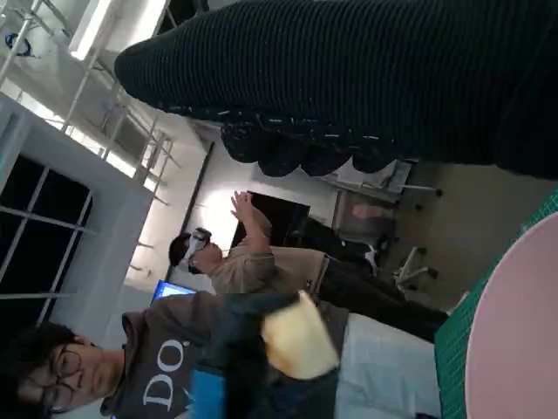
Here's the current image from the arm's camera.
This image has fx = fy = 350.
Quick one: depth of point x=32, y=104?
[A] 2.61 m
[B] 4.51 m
[A] 2.61 m
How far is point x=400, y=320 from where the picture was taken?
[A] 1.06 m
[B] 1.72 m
[B] 1.72 m
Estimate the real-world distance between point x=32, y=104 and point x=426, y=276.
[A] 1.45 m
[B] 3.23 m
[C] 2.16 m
[B] 3.23 m
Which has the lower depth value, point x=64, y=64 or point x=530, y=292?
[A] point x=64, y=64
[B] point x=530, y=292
[B] point x=530, y=292
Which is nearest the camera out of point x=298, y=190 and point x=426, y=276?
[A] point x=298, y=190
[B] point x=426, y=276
[B] point x=426, y=276
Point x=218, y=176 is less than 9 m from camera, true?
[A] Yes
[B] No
[A] Yes
